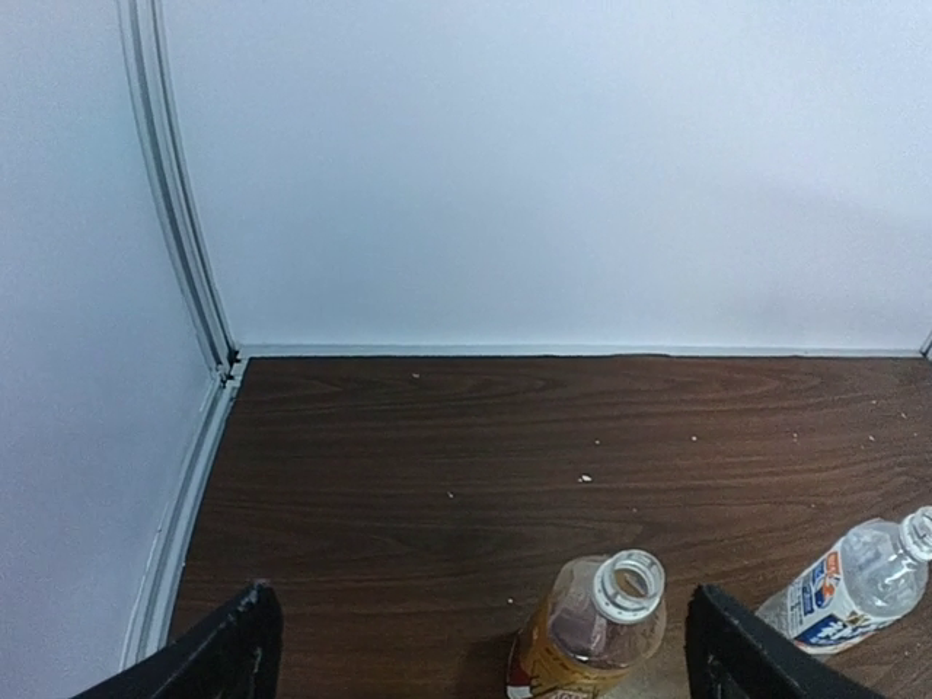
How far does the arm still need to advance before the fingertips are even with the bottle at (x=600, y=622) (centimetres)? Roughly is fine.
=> 7 centimeters
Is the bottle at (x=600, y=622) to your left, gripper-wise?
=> No
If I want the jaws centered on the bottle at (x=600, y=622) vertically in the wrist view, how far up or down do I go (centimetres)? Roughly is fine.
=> 10 centimeters down
